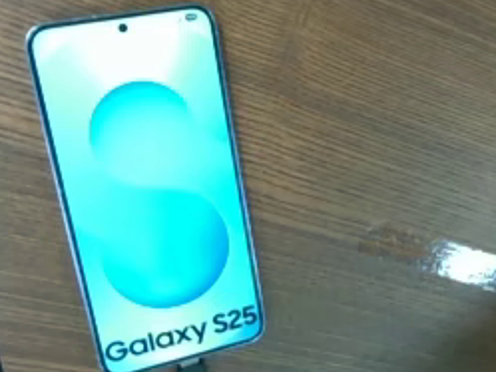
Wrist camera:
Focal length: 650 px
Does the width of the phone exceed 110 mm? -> no
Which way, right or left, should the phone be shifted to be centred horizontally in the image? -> right
